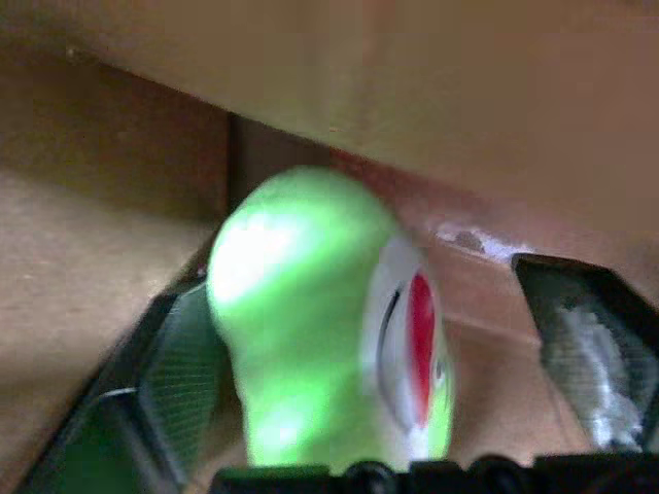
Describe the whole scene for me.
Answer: A shiny lime green object with a rounded top and a white and red label sits between two dark gripper jaws. Around it are plain brown surfaces that look like cardboard, with a pale scuffed patch on one of them. The image is rather blurry, with bright glare on the green object.
Please report the distance between the lens and the spot seen at x=318, y=340. Answer in a sentence.
Answer: Its depth is about 2.9 in.
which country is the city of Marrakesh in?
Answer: Morocco
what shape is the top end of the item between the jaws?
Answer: Rounded, like a dome
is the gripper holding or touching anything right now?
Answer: A bright object with a printed label sits between the jaws, but it's not clear whether they're touching it.
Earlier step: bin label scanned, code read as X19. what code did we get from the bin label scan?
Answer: X19
Work out how far the spot seen at x=318, y=340 is from the spot at x=295, y=262. Answer in a sentence.
Answer: It's about 0.6 in.
